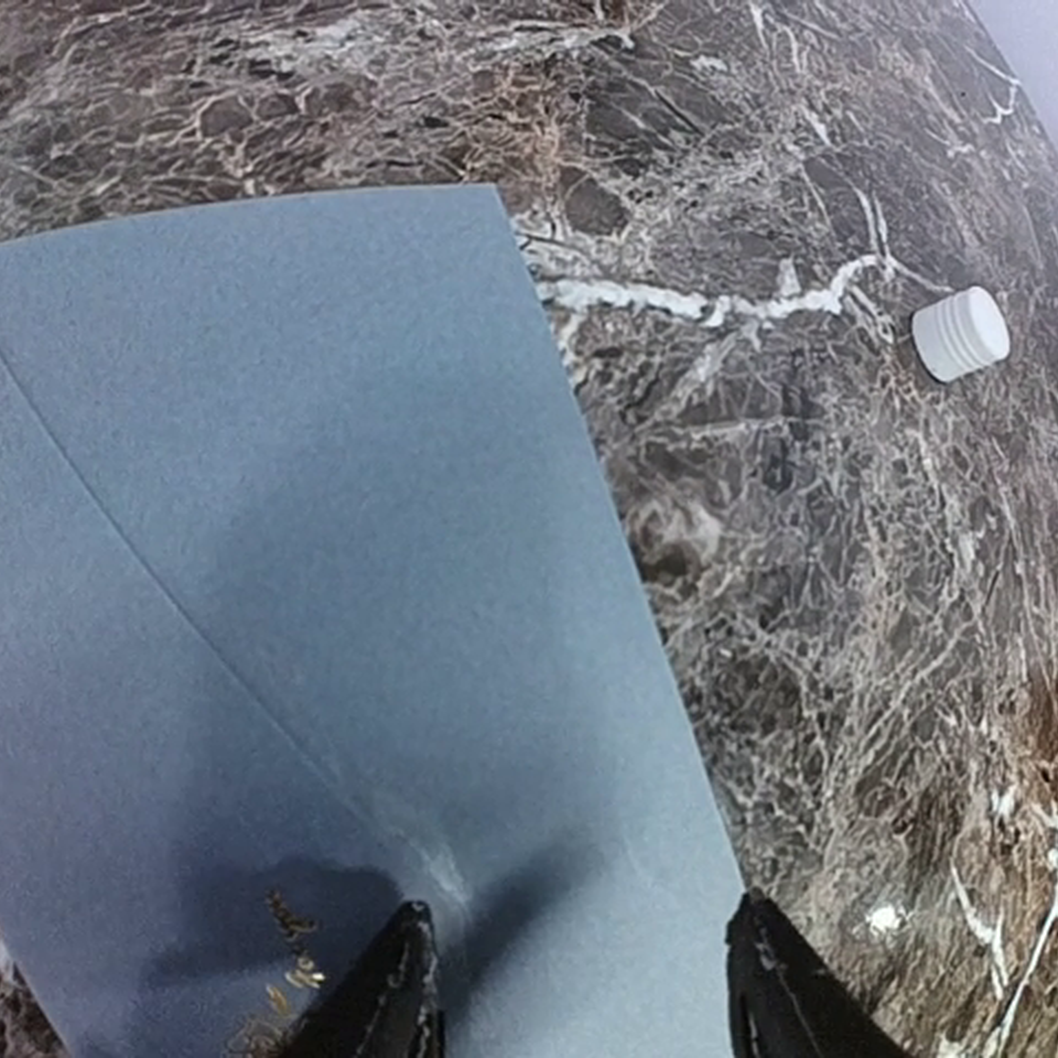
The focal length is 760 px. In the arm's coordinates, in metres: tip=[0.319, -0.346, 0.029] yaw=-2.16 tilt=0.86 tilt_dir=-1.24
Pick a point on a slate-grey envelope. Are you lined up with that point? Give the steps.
Slate-grey envelope: pixel (265, 600)
Where the gripper would land, going straight down: (521, 906)
Error right in the image ≈ -0.039 m
Error up in the image ≈ 0.045 m
Image right, in the arm's axes = (cos(yaw), sin(yaw)) = (cos(-2.16), sin(-2.16)) = (-0.556, -0.831)
Image up, in the arm's axes = (-sin(yaw), cos(yaw)) = (0.831, -0.556)
Move = error right × image right + error up × image up = -0.039 × (-0.556, -0.831) + 0.045 × (0.831, -0.556) = (0.059, 0.007) m
Goal = tip + move = (0.319, -0.346) + (0.059, 0.007) = (0.378, -0.339) m
Length of the move = √(0.059² + 0.007²) = 0.059 m
Lined up (within 0.02 m)? 0.059 ≥ 0.02, so no
